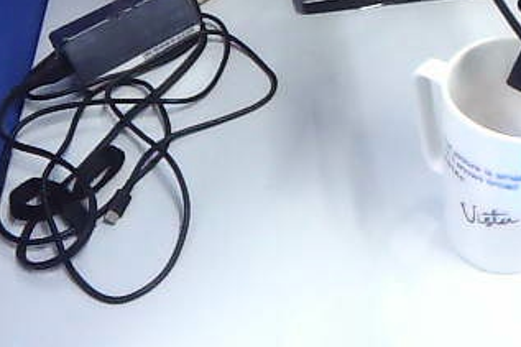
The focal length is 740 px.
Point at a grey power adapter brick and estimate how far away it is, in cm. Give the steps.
Location: (155, 22)
Edge pixels: (69, 62), (195, 2)
Span in pixels = sqrt((195 - 69)**2 + (62 - 2)**2) = 140 px
Real span ~ 11.0 cm
Depth = focal length * real span / span in pixels = 740 * 11.0 / 140 = 58.1 cm
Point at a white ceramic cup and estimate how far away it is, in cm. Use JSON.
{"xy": [510, 150], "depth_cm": 36.1}
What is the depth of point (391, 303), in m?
0.442
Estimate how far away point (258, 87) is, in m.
0.585
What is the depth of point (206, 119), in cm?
56.4
